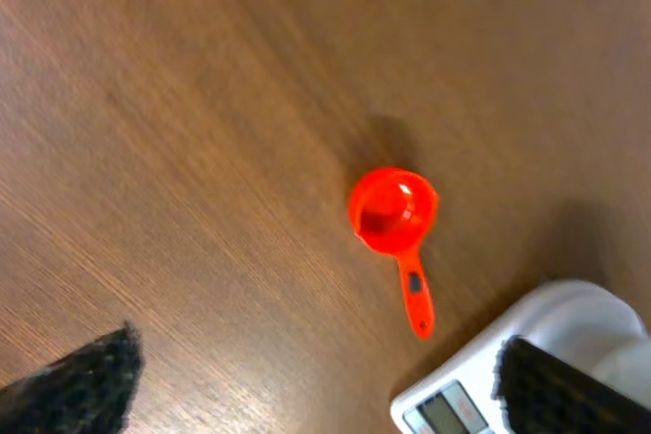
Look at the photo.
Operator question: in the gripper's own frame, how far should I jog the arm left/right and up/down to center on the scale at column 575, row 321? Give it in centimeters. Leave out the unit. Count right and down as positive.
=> (20.3, 14.2)
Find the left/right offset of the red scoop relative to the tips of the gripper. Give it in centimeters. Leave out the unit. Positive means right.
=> 4.8
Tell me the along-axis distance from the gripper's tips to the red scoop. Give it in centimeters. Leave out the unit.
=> 18.6
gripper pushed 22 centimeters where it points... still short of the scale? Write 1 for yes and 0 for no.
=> 0
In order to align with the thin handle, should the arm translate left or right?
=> right
